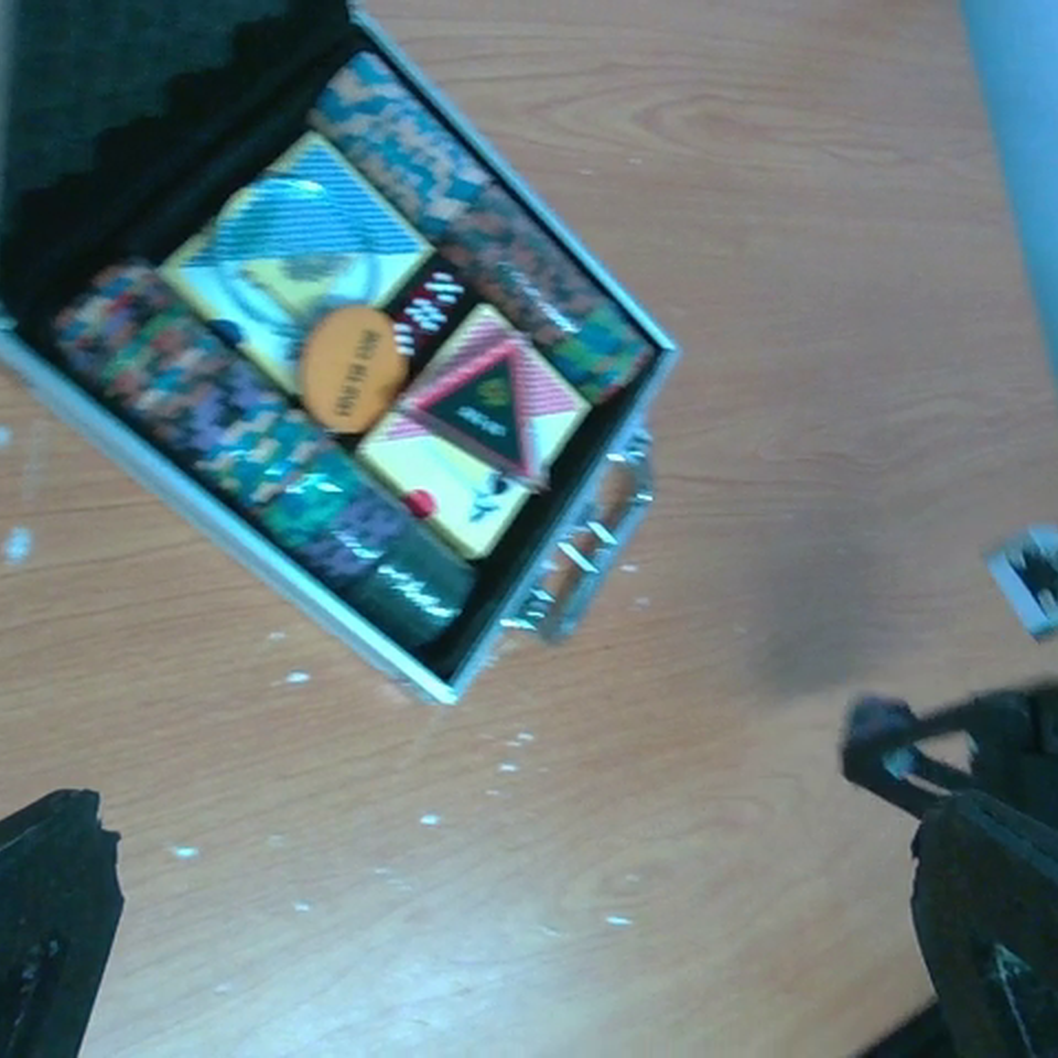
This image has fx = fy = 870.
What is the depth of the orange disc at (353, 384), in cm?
32.5
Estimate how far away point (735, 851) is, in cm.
42.4
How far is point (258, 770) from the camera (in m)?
0.323
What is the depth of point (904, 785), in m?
0.358
